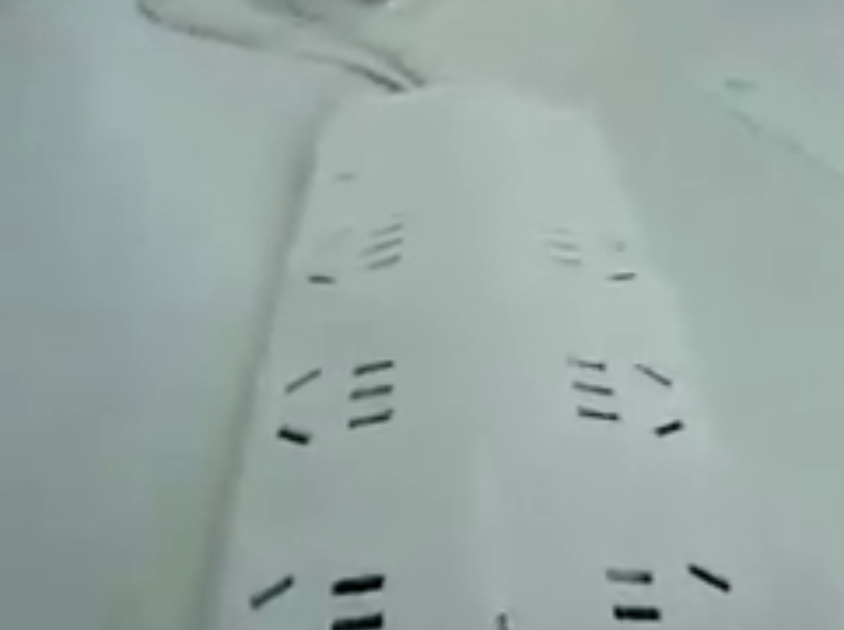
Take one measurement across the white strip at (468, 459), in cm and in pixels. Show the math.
Actual size ≈ 8.8 cm
Endpoints: (229, 492), (711, 427)
Size in the image = √((711 − 229)² + (492 − 427)²) = 486 px
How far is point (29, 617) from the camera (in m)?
0.125
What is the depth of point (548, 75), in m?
0.321
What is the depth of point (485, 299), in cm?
15.4
